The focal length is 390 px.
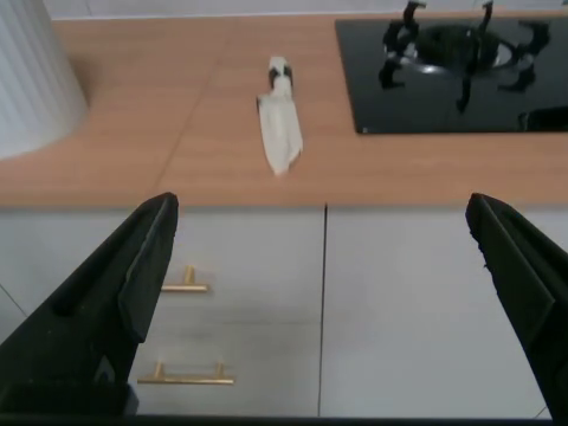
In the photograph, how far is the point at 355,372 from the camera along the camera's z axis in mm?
633

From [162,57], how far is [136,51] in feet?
0.175

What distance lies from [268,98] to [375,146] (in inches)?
5.55

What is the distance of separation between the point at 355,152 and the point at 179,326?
0.334m

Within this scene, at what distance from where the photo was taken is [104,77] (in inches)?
21.30

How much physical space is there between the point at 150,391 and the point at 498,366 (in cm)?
60.7

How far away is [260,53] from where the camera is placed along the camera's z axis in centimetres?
58.8

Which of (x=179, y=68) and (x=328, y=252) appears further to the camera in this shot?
(x=179, y=68)

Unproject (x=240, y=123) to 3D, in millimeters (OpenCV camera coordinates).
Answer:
(-48, -99, 432)

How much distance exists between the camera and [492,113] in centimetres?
42.4

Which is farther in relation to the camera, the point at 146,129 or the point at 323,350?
the point at 323,350

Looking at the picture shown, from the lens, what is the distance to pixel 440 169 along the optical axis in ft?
1.166

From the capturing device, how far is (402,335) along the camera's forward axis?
544mm

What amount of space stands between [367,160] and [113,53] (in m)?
0.463

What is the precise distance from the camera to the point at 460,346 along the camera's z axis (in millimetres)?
568

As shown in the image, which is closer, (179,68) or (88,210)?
(88,210)

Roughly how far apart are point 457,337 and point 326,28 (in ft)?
1.760

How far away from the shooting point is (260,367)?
0.621 metres

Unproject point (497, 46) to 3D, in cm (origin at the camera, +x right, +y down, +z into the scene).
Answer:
(30.3, -23.6, 53.7)

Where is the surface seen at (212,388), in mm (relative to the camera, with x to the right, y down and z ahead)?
(-128, 314, 695)

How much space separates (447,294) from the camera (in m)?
0.463
